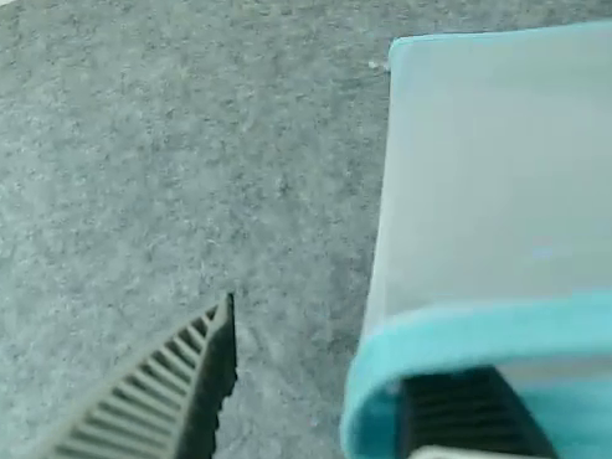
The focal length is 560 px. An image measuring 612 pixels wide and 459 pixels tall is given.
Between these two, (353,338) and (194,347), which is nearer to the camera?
(194,347)

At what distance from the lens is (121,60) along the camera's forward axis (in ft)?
0.875

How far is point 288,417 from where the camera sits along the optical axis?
0.620ft

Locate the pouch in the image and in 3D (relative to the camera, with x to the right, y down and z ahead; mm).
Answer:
(531, 166), at (66, -18, 168)

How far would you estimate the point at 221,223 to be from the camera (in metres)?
0.225

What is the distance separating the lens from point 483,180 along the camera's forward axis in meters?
0.168

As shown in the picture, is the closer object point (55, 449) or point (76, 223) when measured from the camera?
point (55, 449)

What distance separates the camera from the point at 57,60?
0.270 metres

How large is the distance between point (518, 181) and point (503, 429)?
0.096 meters

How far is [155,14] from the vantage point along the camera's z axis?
276mm

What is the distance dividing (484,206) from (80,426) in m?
0.122

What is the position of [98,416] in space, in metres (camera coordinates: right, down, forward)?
(-0.033, 0.029, 0.089)

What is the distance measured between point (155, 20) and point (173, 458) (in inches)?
9.54

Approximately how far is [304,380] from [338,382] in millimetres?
11

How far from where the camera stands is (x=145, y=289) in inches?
8.58

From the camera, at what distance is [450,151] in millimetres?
175

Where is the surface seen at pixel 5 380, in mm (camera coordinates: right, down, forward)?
(-112, 56, 211)
